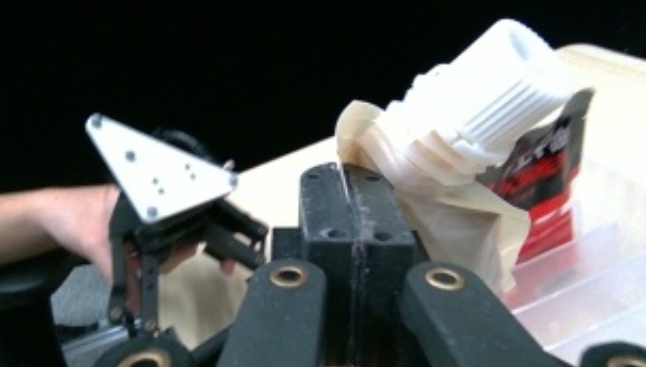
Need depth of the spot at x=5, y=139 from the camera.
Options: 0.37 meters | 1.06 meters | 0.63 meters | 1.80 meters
1.06 meters
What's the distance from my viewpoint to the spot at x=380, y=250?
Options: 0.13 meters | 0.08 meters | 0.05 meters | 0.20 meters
0.08 meters
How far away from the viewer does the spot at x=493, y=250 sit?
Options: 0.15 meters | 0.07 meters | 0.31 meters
0.15 meters
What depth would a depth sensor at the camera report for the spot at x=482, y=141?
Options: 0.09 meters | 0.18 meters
0.09 meters
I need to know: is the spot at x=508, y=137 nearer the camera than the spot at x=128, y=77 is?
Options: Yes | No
Yes
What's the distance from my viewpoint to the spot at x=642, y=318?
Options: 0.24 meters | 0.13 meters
0.24 meters
